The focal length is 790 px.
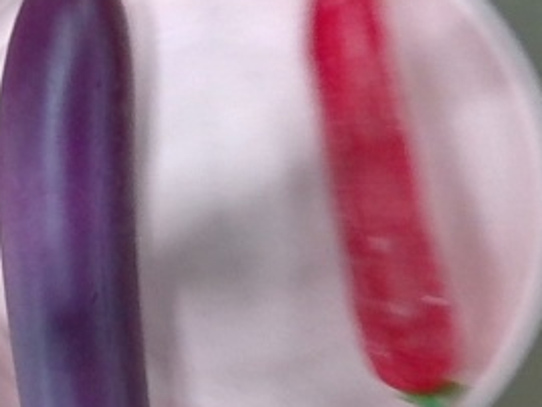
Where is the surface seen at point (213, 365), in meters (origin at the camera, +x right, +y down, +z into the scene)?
(-0.021, 0.056, 0.274)

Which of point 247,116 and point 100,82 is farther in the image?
point 247,116

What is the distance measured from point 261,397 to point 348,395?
3.0cm

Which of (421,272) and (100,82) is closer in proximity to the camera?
(100,82)

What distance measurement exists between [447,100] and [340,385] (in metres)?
0.105

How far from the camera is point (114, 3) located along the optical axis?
22.6 centimetres

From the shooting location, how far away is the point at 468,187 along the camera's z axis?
25.1 cm

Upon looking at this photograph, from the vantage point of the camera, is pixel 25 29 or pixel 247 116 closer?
pixel 25 29

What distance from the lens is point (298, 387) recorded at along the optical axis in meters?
0.278

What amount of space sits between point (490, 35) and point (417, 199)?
51 mm

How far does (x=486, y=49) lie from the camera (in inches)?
9.04

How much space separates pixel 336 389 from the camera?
0.910ft

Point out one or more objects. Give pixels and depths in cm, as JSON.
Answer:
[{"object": "chili pepper", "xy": [373, 209], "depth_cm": 23.3}, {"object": "eggplant", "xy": [77, 290], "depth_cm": 21.9}, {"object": "pink plate", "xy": [233, 351], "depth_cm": 27.3}]

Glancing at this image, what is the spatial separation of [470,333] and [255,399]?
7.7 centimetres

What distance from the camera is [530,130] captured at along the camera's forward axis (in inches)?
9.31

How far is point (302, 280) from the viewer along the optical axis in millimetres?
265

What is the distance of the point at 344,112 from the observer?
22.9cm

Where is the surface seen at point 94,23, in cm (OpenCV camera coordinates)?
(-5.1, -5.1, 21.8)
